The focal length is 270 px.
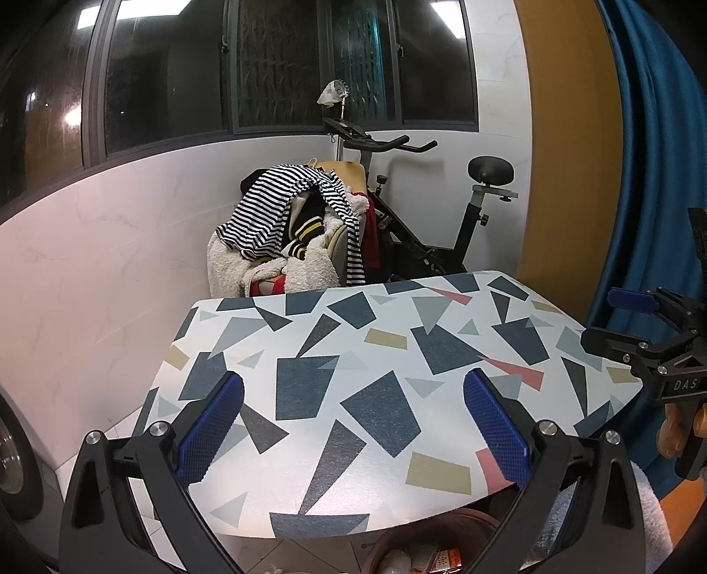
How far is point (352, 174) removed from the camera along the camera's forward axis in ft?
3.593

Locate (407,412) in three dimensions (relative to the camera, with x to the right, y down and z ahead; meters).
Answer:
(0.084, 0.178, 0.376)

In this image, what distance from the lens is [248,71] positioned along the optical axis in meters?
1.113

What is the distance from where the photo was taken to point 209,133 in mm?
1039

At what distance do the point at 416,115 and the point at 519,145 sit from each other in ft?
2.094

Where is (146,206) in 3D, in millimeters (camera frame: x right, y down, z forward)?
(-791, -336, 786)

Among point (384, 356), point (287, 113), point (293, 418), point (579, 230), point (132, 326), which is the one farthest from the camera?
point (287, 113)

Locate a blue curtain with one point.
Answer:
(654, 177)

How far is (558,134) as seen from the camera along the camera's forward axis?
0.492 metres

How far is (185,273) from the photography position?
3.331 ft

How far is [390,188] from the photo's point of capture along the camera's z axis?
59.36 inches

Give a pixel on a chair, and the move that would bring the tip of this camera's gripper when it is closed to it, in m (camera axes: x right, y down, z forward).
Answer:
[338,254], offset (-0.042, -0.158, 0.731)

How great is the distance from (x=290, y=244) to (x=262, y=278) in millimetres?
159

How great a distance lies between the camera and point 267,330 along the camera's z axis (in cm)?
58.0

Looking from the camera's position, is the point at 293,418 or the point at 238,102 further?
the point at 238,102

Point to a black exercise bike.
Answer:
(465, 234)

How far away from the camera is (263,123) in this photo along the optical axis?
4.425 ft

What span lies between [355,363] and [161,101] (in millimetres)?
1377

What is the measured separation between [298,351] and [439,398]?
0.278 meters

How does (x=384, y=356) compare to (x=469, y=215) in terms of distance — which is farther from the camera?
(x=469, y=215)
